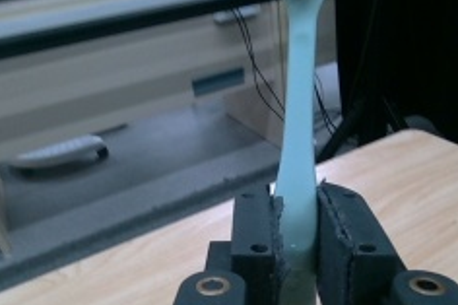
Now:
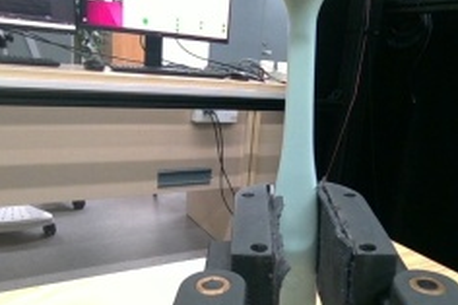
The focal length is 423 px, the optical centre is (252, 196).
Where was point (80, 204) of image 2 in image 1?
[125, 126]
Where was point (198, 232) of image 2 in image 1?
[241, 129]
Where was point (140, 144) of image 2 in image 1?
[168, 56]
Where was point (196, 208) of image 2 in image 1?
[235, 105]
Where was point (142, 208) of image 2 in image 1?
[183, 115]
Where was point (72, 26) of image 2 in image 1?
out of view
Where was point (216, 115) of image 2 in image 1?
[238, 11]
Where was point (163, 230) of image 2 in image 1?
[207, 133]
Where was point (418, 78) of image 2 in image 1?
out of view
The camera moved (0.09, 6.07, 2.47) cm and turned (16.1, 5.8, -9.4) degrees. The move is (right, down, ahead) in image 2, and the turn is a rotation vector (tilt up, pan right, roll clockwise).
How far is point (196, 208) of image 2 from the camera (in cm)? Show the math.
Same point in image 1: (235, 105)
Lens distortion: small
Corrected for the turn = (235, 105) rotated by (-16.1, -5.8, 9.4) degrees = (198, 220)
Shift in y = 220 - 208 = 12 px
Pixels from centre = 220 - 196 = 24 px
Depth = (focal length × move down - pixels from centre × move ahead) / shift = (423 × 6.07 - 24 × 2.47) / 12 = (2567.61 - 59.28) / 12 = 2508.33 / 12 = 209.0 cm
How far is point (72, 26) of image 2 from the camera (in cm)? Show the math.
Same point in image 1: out of view, so can't triangulate
Estimated depth ≈ 155.5 cm
